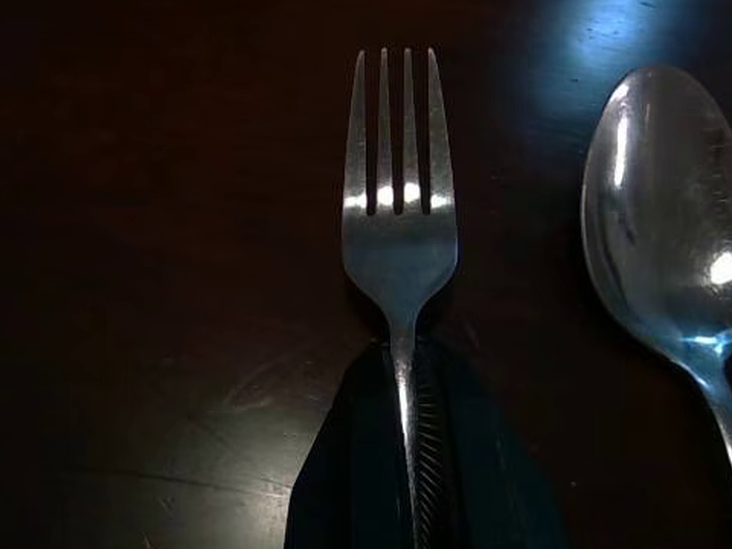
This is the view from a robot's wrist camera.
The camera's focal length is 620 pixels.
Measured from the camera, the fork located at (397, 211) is 126 millimeters away.
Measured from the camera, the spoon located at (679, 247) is 115 millimeters away.
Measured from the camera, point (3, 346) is 113 millimeters away.
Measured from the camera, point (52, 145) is 141 millimeters away.
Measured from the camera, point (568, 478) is 107 millimeters away.
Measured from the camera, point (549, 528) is 66 millimeters away.
